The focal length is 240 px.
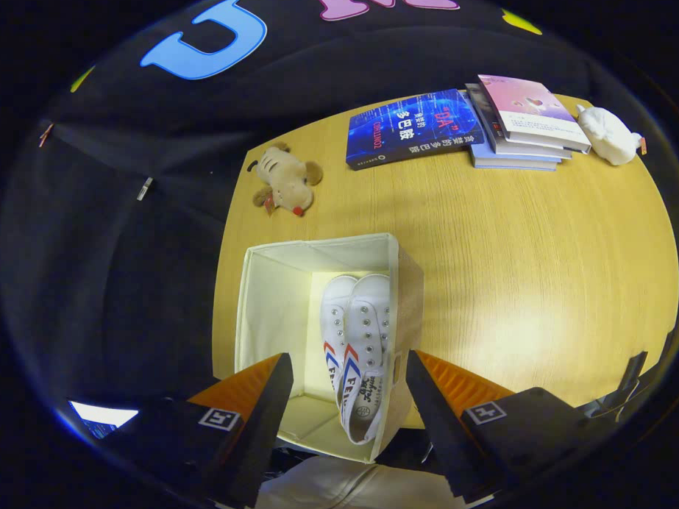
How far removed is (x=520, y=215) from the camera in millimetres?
297

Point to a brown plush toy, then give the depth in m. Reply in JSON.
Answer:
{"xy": [286, 181], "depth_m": 0.485}

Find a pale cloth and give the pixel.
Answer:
[343,489]

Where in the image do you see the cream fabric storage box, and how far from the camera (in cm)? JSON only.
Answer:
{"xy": [272, 297], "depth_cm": 34.4}

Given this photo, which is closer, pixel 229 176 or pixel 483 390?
pixel 483 390

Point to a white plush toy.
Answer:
(608, 134)

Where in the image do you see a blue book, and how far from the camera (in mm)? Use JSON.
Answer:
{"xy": [413, 126], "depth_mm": 375}

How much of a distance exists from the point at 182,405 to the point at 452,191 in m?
0.446

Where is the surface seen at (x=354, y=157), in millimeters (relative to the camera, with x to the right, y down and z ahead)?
(28, -217, 437)

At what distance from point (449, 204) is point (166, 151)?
3.218ft

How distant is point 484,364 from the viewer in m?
0.264

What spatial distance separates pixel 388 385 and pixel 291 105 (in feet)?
2.604

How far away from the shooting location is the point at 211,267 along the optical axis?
3.021 feet

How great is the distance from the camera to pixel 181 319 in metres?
0.762

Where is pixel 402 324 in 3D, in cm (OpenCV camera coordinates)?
(5.9, 7.6, 21.4)

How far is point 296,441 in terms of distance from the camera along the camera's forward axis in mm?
203

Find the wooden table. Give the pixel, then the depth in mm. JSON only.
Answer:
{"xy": [520, 268], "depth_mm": 279}

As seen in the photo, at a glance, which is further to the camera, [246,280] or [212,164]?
[212,164]

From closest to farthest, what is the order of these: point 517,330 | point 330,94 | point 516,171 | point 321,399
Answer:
point 517,330
point 516,171
point 321,399
point 330,94

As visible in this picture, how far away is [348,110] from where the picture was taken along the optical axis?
0.576 metres

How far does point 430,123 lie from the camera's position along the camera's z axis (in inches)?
13.98

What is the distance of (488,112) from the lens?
0.303 meters

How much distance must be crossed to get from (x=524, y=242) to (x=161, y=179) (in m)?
1.188
